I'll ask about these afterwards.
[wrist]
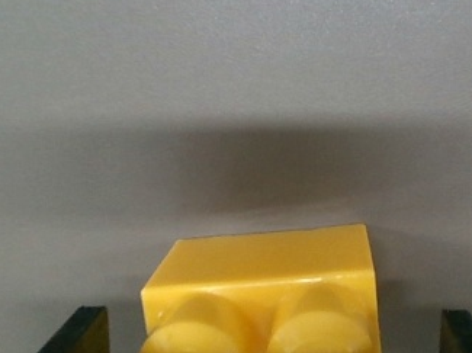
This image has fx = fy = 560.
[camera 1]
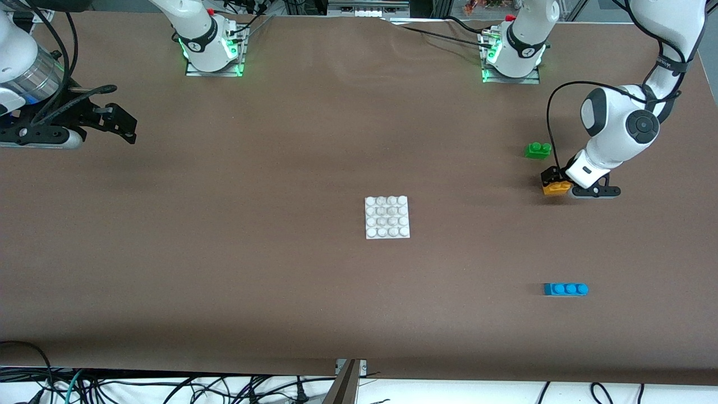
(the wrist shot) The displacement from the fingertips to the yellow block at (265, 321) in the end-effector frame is 0 centimeters left, 1 centimeter up and 2 centimeters back.
